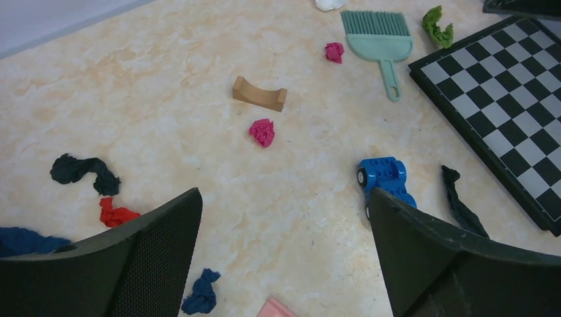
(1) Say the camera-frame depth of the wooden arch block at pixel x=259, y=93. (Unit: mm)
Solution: 425
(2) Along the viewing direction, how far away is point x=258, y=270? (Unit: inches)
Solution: 13.4
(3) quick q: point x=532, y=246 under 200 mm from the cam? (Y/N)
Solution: N.
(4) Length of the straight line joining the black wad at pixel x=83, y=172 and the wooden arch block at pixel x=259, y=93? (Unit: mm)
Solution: 254
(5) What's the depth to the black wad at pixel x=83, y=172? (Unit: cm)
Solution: 35.6
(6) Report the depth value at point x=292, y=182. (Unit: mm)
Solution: 387
